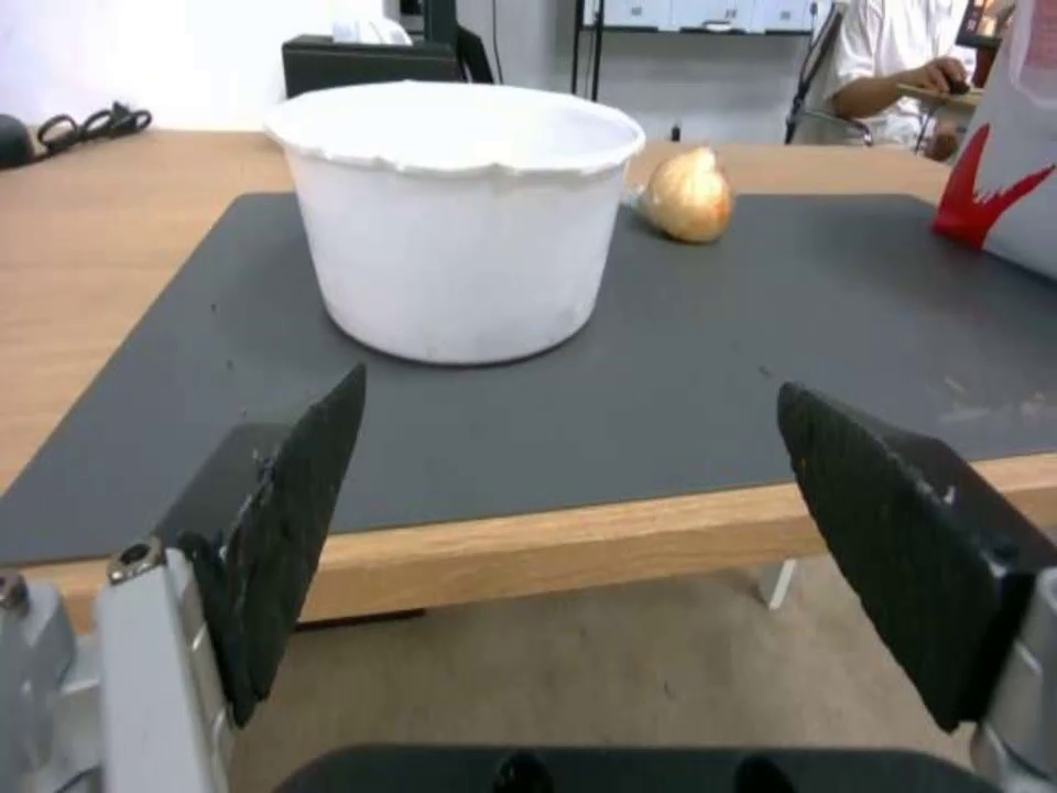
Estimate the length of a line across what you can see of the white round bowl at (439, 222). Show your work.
True size: about 18.5 cm
Endpoints: (302, 219), (612, 227)
Size in the image = sqrt((612 - 302)^2 + (227 - 219)^2) = 310 px
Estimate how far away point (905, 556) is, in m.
0.089
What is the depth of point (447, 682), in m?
1.090
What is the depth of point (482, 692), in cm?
107.9
